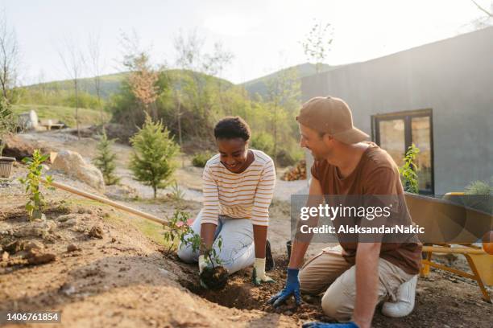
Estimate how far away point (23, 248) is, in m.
2.346
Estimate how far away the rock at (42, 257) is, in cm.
219.9
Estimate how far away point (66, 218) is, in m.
3.166
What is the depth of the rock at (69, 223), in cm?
305.1
